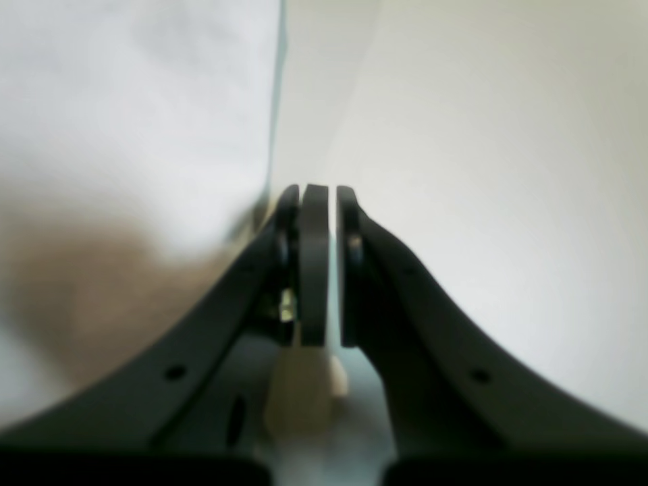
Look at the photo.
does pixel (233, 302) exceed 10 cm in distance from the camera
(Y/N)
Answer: N
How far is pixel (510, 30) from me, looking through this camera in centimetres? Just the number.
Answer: 15.9
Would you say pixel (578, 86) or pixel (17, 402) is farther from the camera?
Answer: pixel (578, 86)
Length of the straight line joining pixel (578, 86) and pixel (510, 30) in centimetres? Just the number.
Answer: 3.7
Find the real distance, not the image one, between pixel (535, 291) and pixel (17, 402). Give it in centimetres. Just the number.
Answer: 19.2
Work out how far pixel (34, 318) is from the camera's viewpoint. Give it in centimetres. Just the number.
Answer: 13.2
